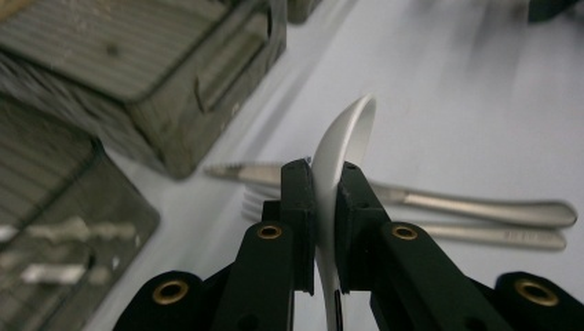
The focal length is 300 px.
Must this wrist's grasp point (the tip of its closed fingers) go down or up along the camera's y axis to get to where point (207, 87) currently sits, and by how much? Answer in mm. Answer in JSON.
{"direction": "up", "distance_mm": 50}

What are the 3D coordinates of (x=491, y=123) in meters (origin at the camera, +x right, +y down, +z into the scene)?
(0.150, -0.031, 0.221)

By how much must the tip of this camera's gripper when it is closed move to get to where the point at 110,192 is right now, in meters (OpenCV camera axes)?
(-0.089, 0.005, 0.016)

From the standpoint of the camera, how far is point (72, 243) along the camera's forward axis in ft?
0.390

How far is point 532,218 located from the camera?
0.180m

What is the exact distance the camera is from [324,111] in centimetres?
22.3

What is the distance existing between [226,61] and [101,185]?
0.096m

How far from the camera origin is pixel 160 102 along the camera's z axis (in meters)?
0.137

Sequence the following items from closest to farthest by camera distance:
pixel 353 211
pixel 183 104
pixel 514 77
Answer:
pixel 353 211
pixel 183 104
pixel 514 77

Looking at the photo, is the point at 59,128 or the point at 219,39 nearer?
the point at 59,128

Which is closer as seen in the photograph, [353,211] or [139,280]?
[353,211]

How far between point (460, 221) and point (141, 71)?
256 mm

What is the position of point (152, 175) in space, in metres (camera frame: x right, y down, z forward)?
(-0.090, 0.007, 0.193)

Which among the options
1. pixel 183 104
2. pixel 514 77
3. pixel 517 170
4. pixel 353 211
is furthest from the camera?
pixel 514 77

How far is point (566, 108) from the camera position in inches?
9.09

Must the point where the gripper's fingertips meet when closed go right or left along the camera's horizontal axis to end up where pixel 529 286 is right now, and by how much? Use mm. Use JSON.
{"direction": "right", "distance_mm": 34}

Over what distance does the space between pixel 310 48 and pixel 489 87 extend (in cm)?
14.9

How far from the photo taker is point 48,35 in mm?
260

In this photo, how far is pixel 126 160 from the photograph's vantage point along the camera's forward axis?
0.646 ft

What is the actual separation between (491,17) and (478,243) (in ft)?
0.767

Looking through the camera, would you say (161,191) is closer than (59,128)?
No

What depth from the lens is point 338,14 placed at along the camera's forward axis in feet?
0.923

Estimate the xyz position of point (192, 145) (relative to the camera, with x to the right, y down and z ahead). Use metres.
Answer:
(-0.059, -0.012, 0.178)

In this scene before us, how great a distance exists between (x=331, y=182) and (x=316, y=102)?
142 millimetres

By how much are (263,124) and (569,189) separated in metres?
0.209

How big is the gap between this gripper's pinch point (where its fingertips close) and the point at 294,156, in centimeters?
9.1

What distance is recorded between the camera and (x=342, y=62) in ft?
0.818
